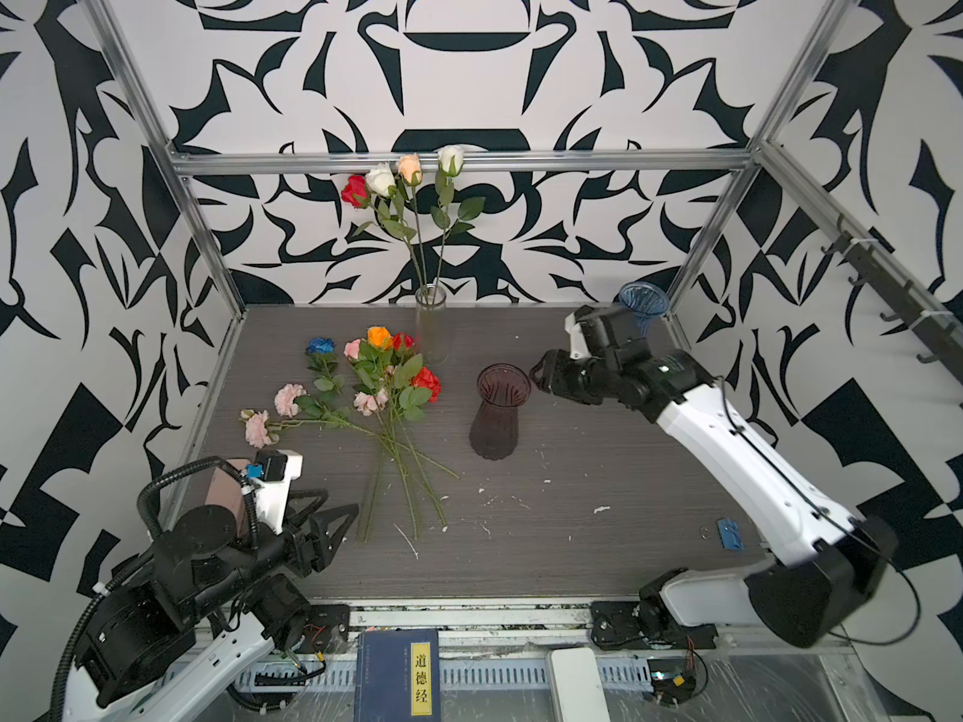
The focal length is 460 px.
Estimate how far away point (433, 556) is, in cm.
83.5
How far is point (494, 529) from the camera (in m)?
0.866
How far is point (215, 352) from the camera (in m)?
1.208
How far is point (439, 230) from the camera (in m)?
0.954
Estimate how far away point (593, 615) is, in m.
0.760
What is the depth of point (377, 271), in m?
1.197
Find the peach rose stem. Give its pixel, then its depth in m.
(410, 167), 0.884 m
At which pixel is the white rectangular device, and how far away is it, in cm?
(576, 682), 66.4 cm
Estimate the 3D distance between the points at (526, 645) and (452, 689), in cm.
13.5
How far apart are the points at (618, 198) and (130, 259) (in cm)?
102.8
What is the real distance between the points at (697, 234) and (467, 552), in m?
0.928
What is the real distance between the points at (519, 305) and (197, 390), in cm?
86.3
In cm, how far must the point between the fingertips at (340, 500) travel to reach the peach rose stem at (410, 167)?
62.3
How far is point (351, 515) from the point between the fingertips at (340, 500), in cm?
4.0
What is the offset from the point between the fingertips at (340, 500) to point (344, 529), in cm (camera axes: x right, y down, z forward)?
1.4, 2.3, -4.4
